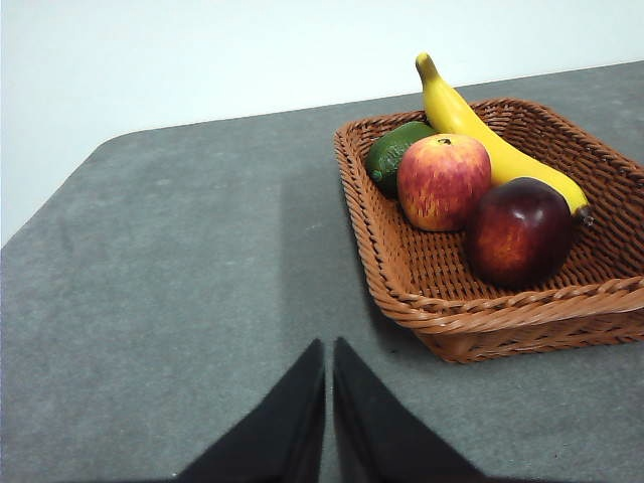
### Which object lies further away from the lens, the brown wicker basket at <484, 327> or the surface at <547, 23>?
surface at <547, 23>

### What's the as-the-crow-flies distance from the surface at <211, 394> to the brown wicker basket at <484, 327>, in mm? Just the number.
156

### Depth to the surface at <124, 197>, please. I need it in mm. Just the number.
502

### For this image, determine the depth of the surface at <272, 319>. I need it in mm. Just the number.
310

### Distance from camera to the surface at <105, 132> minus distance to the surface at <211, 394>: what is it, in mm? Just the number.
436

### Estimate how far from the lens the surface at <59, 53> is. I need it in mm. Just the number.
635

